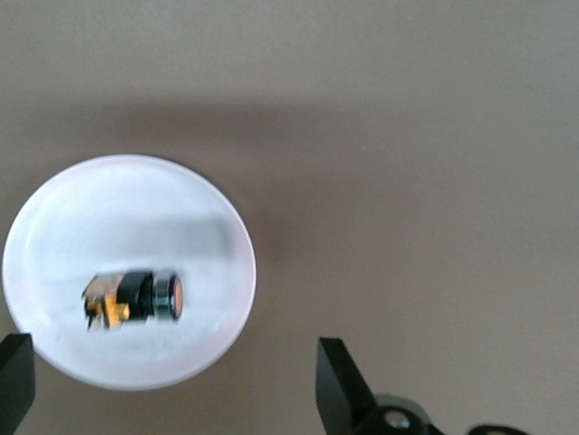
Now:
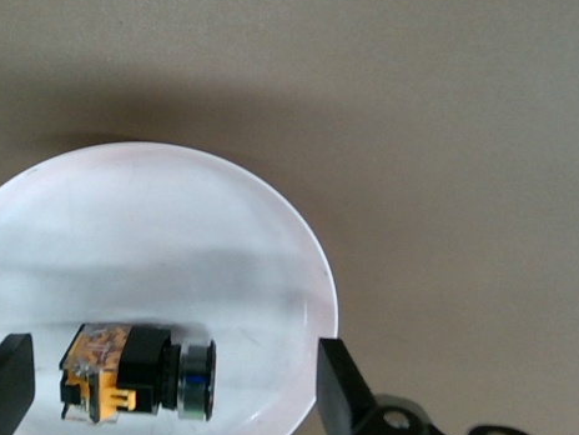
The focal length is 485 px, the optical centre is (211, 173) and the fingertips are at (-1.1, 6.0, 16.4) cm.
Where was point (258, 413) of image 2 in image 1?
[217, 323]
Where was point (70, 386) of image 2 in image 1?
[90, 310]
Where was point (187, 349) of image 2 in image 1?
[157, 281]
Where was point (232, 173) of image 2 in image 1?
[174, 169]
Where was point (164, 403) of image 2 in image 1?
[147, 314]
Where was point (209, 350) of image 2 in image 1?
[171, 279]
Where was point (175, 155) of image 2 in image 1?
[138, 162]
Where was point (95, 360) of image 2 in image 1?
[103, 290]
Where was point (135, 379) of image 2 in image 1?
[126, 299]
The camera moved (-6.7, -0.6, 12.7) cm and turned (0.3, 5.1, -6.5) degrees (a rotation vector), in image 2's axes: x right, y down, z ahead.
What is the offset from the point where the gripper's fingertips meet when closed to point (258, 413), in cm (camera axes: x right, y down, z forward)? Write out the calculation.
Same point in image 1: (217, 323)
Lens distortion: small
Corrected for the turn = (217, 323) rotated by (-0.3, -5.1, 6.5) degrees = (157, 324)
Disparity in x = 157 - 258 = -101 px
Pixels from centre = 157 - 211 = -54 px
Depth = (focal length * move right - pixels from centre * move ahead) / disparity = (485 * (-6.7) - (-54) * 12.7) / (-101) = (-3249.5 - (-685.8)) / (-101) = -2563.7 / (-101) = 25.4 cm
Right of the camera = (x - centre x) * depth / focal length = (258 - 211) * 25.4 / 485 = 2.5 cm
Down from the camera = (y - centre y) * depth / focal length = (413 - 173) * 25.4 / 485 = 12.6 cm
From the fingertips = (right, down, depth) - fingertips = (2.5, 12.6, 25.4) - (-1.1, 6.0, 16.4) = (3.6, 6.6, 9.0) cm
Between the fingers? no
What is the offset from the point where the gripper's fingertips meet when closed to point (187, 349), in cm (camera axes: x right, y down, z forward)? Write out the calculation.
Same point in image 1: (157, 281)
Lens distortion: small
Corrected for the turn = (157, 281) rotated by (-0.3, -5.1, 6.5) degrees = (100, 276)
Disparity in x = 100 - 187 = -87 px
Pixels from centre = 100 - 211 = -111 px
Depth = (focal length * move right - pixels from centre * move ahead) / disparity = (485 * (-6.7) - (-111) * 12.7) / (-87) = (-3249.5 - (-1409.7)) / (-87) = -1839.8 / (-87) = 21.1 cm
Right of the camera = (x - centre x) * depth / focal length = (187 - 211) * 21.1 / 485 = -1.0 cm
Down from the camera = (y - centre y) * depth / focal length = (349 - 173) * 21.1 / 485 = 7.7 cm
From the fingertips = (right, down, depth) - fingertips = (-1.0, 7.7, 21.1) - (-1.1, 6.0, 16.4) = (0.1, 1.7, 4.7) cm
Between the fingers? no
